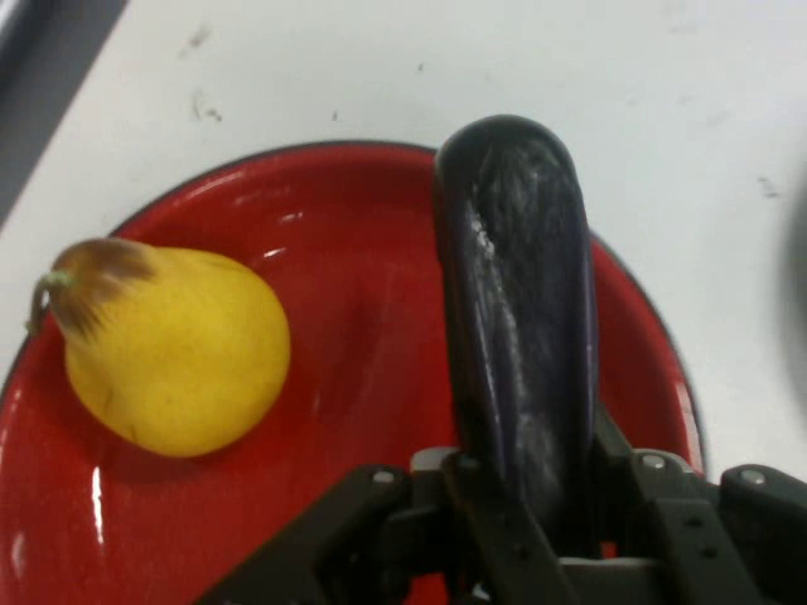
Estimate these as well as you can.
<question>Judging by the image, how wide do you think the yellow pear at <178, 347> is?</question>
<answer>about 9.7 cm</answer>
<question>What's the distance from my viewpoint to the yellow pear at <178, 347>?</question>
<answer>about 25.6 cm</answer>
